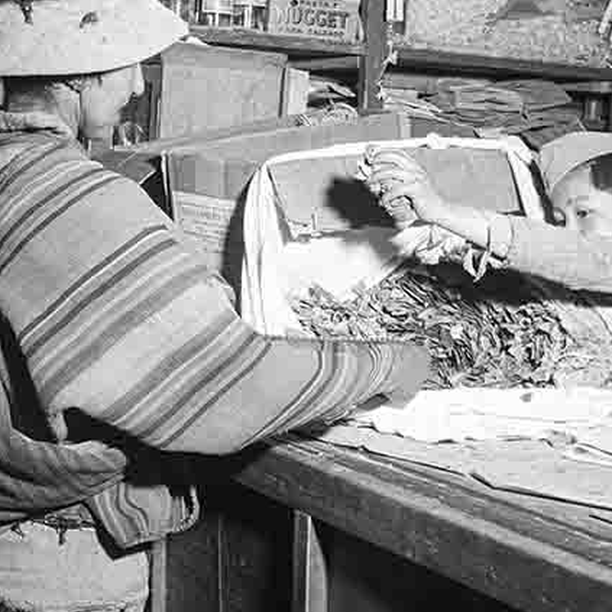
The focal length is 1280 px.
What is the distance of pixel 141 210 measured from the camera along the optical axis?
5.93ft

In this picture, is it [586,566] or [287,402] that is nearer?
[586,566]

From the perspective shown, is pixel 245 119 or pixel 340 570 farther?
pixel 245 119

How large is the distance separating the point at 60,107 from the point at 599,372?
3.34 feet

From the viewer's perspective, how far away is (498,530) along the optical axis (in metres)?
1.55

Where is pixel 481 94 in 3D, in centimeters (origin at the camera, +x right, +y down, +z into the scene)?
(65, -78, 468)

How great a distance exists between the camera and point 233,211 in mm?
2503

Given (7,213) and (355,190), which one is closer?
(7,213)

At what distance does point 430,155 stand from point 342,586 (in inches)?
37.3

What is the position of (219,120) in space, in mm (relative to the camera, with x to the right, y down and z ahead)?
(-276, -588, 4049)

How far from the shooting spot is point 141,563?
214 cm

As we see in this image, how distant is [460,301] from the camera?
2387mm

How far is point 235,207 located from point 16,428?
781 millimetres

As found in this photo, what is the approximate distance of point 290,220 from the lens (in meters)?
2.38

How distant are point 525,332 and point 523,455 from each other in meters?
0.40

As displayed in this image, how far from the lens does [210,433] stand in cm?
179

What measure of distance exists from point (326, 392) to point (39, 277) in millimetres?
439

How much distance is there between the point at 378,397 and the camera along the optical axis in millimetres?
2095

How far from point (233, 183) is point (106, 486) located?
754 mm

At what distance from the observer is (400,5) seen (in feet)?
13.8

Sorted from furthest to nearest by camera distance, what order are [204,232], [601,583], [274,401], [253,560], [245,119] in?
[245,119] > [204,232] > [253,560] > [274,401] > [601,583]

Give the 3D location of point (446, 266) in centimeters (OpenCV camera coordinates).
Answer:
(27, -7, 242)

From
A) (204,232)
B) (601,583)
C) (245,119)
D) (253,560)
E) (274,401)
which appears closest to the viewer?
(601,583)
